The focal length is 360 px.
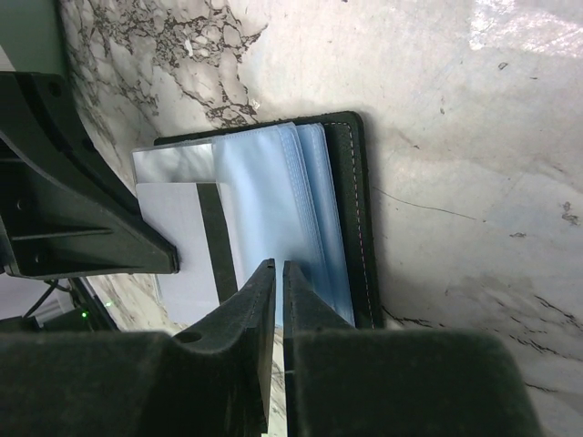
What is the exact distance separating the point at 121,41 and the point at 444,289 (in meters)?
0.238

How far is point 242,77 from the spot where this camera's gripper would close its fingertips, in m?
0.084

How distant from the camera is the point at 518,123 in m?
0.089

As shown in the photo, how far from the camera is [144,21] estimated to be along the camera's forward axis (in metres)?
0.200

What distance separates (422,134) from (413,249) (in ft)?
0.128

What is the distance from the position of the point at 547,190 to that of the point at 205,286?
0.522 ft

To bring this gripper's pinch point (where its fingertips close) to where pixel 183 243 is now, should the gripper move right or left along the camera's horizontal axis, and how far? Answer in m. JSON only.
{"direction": "left", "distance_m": 0.052}

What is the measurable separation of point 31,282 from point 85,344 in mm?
912

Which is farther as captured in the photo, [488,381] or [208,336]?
[208,336]

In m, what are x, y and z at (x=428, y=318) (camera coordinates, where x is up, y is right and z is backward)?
(-0.034, 0.047, -0.126)

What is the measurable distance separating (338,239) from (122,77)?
0.202m

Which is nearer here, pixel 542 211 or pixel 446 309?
pixel 542 211

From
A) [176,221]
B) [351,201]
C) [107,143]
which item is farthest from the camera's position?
[107,143]

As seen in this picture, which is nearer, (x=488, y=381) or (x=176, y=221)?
(x=488, y=381)

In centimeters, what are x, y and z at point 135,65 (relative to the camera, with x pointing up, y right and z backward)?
(9.8, -10.0, -22.2)

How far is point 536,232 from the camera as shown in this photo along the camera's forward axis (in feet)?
0.308

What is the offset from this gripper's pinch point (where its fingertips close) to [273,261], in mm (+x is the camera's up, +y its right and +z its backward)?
(3, -2, 5)

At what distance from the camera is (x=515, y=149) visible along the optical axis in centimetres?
9.2

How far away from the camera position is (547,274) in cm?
9.5

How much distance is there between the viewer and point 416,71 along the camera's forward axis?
103 mm

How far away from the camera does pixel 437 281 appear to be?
0.390 feet

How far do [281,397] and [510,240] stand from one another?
0.262ft

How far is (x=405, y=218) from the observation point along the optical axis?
120 millimetres

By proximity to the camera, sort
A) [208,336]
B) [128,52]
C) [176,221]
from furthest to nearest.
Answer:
1. [128,52]
2. [176,221]
3. [208,336]

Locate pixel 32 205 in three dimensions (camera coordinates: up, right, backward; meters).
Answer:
(0.008, -0.136, -0.183)

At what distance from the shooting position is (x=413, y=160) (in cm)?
11.2

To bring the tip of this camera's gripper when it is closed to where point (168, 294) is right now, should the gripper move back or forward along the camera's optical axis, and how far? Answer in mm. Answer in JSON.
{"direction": "forward", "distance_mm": 60}
